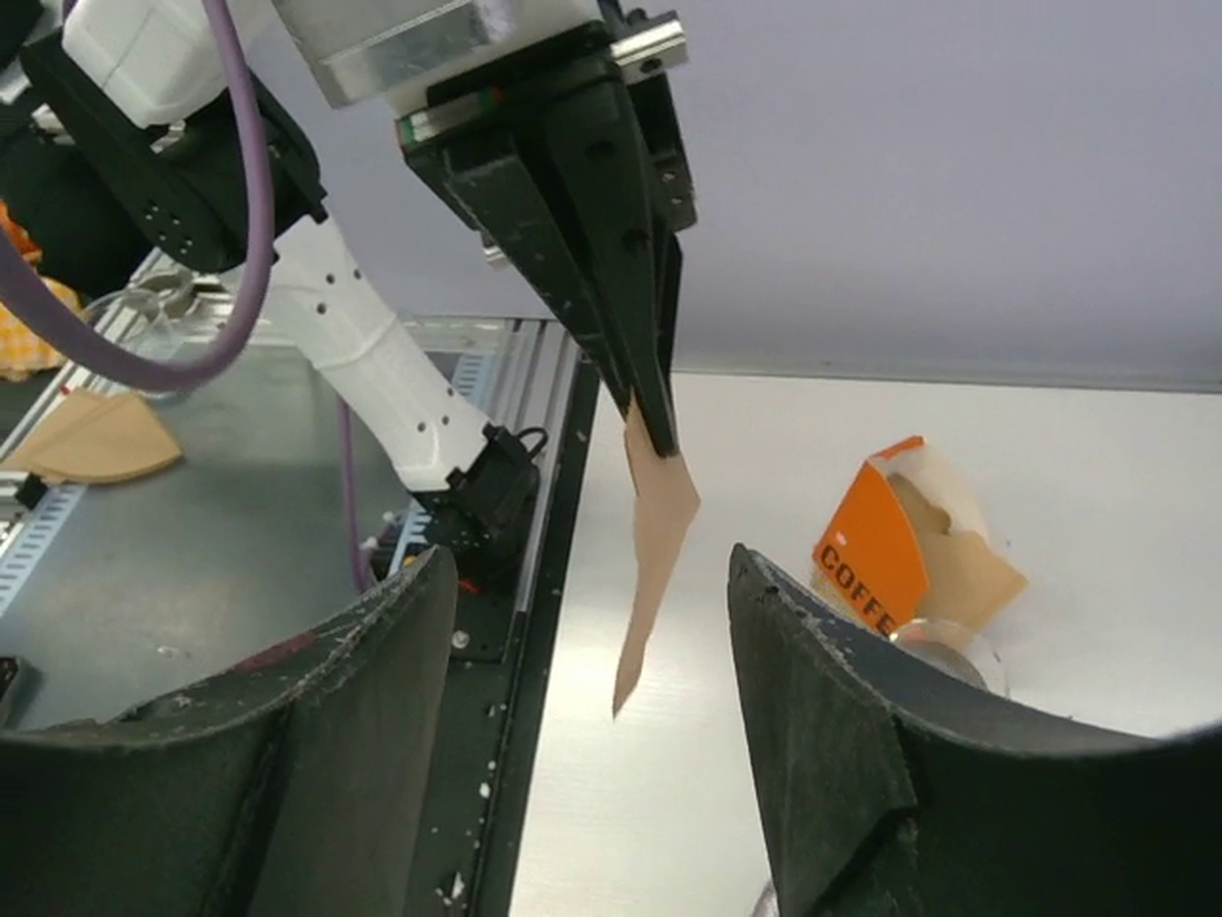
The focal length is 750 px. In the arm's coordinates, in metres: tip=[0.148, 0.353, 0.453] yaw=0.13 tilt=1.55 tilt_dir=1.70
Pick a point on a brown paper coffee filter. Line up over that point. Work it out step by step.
Brown paper coffee filter: pixel (669, 501)
Where the gripper would land: (620, 910)
Gap right in the image: about 0.022 m
Gap up in the image: about 0.077 m
Image right, in the arm's axes = (cos(yaw), sin(yaw)) = (cos(0.13), sin(0.13)) = (0.992, 0.130)
Image up, in the arm's axes = (-sin(yaw), cos(yaw)) = (-0.130, 0.992)
Move = gap right * image right + gap up * image up = 0.022 * (0.992, 0.130) + 0.077 * (-0.130, 0.992) = (0.012, 0.079) m
New position = tip + move = (0.148, 0.353) + (0.012, 0.079) = (0.160, 0.432) m
Distance to move = sqrt(0.012^2 + 0.079^2) = 0.080 m
Lined up to begin with (within 0.02 m)? 0.080 >= 0.02, so no
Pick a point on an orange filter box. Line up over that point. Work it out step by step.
Orange filter box: pixel (902, 554)
Where the gripper would land: (620, 910)
Gap right in the image: about 0.205 m
Gap up in the image: about 0.206 m
Image right, in the arm's axes = (cos(yaw), sin(yaw)) = (cos(0.13), sin(0.13)) = (0.992, 0.130)
Image up, in the arm's axes = (-sin(yaw), cos(yaw)) = (-0.130, 0.992)
Move = gap right * image right + gap up * image up = 0.205 * (0.992, 0.130) + 0.206 * (-0.130, 0.992) = (0.177, 0.231) m
New position = tip + move = (0.148, 0.353) + (0.177, 0.231) = (0.325, 0.584) m
Distance to move = sqrt(0.177^2 + 0.231^2) = 0.291 m
Lined up to begin with (within 0.02 m)? 0.291 >= 0.02, so no
